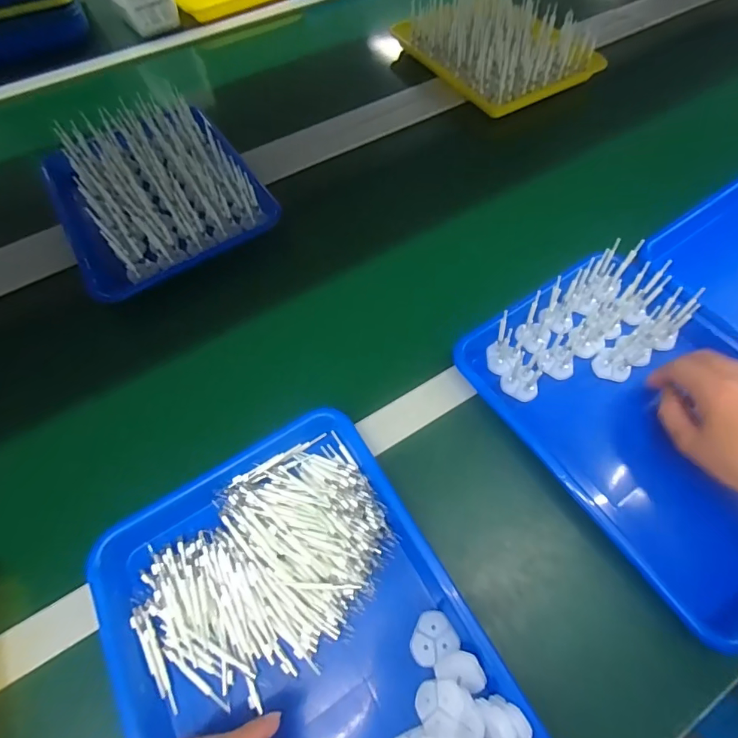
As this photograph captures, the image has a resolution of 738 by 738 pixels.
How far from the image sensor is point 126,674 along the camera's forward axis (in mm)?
361

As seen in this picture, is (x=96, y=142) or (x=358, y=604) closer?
(x=358, y=604)

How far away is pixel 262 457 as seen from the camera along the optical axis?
0.437m

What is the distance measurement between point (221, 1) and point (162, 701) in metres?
1.206

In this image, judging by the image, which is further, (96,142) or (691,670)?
(96,142)

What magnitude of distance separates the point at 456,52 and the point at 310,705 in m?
0.890

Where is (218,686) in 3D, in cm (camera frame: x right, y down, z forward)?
(-11.4, 24.2, 36.0)

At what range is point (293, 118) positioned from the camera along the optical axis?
79.7 centimetres

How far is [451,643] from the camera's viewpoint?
0.354m

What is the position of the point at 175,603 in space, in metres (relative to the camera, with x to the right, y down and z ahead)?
(-0.155, 0.188, 0.378)

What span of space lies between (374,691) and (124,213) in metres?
0.597

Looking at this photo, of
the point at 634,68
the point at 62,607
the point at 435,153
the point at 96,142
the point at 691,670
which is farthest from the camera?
the point at 634,68

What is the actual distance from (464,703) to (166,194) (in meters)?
0.651

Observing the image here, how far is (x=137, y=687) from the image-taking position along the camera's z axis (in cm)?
35.9

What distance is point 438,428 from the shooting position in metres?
0.450

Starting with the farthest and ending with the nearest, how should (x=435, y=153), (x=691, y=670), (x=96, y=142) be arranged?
1. (x=435, y=153)
2. (x=96, y=142)
3. (x=691, y=670)

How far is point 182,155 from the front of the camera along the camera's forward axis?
62.2 cm

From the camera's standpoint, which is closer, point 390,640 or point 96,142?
point 390,640

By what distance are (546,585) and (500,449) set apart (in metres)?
0.120

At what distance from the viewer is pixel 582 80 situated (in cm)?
69.7

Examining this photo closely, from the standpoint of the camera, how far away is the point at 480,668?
0.341m

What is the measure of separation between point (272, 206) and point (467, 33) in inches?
18.35

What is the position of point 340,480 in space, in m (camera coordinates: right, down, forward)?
(-0.024, 0.099, 0.404)
